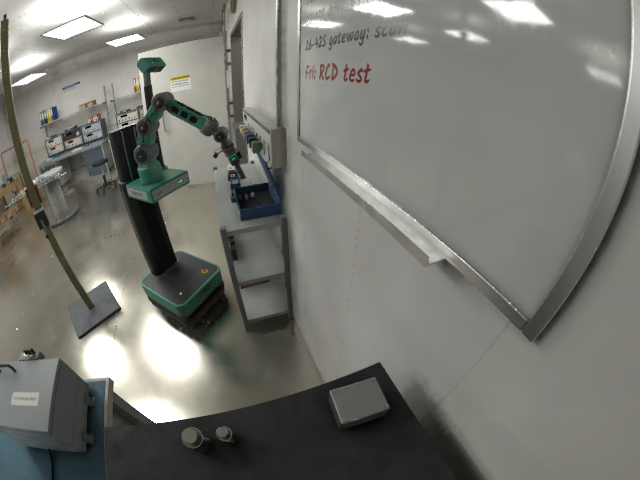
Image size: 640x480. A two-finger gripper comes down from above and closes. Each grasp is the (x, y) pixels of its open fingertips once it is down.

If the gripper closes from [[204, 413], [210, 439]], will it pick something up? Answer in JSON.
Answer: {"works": false, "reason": "misses"}

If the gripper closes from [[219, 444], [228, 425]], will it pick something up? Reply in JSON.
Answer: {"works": true}

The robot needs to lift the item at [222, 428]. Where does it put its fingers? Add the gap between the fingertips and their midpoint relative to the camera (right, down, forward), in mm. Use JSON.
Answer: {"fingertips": [[219, 446], [236, 427]], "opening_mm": 49, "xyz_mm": [-158, 337, 350]}

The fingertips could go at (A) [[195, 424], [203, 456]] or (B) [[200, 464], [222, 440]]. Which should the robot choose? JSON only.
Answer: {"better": "A", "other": "misses"}

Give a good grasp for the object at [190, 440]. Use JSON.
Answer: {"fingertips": [[188, 454], [205, 428]]}

